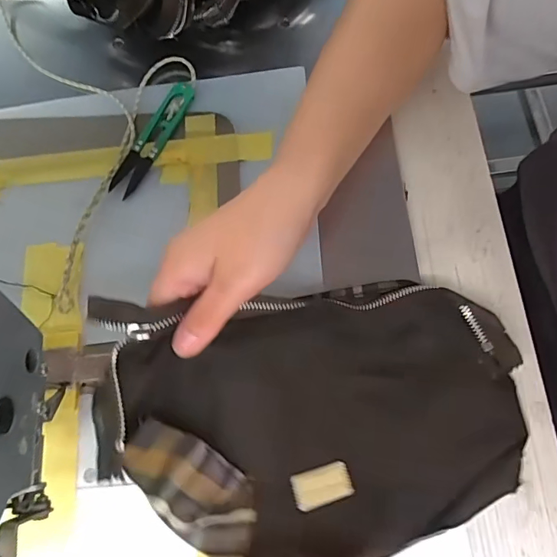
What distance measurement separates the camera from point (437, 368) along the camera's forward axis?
11.31 inches

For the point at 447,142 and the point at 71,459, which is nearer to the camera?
the point at 71,459

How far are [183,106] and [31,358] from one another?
0.775ft

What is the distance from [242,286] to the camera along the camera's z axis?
23.4 centimetres

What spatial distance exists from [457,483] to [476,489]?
12mm

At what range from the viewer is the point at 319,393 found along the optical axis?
278mm

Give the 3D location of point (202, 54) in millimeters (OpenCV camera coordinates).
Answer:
(-70, -207, 397)

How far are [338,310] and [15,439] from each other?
18.1 cm

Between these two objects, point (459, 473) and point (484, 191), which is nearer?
point (459, 473)

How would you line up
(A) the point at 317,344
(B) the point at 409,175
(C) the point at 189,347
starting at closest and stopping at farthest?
(C) the point at 189,347
(A) the point at 317,344
(B) the point at 409,175

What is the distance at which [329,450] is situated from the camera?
274 mm

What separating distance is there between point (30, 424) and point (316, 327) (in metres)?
0.159

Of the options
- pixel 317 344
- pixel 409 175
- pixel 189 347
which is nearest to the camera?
pixel 189 347

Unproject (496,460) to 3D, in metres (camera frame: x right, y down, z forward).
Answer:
(0.133, 0.110, 0.273)

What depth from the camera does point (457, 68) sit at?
1.033ft

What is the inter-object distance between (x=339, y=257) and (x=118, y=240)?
0.775 ft

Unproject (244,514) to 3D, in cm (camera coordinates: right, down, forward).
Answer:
(-1.9, 13.6, 26.3)

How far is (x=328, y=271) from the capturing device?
1.589 ft

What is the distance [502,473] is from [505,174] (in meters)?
0.784

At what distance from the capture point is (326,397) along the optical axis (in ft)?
0.915

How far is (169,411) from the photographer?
0.255 meters

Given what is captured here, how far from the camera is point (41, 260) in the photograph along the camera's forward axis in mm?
339

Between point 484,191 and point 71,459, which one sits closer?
point 71,459
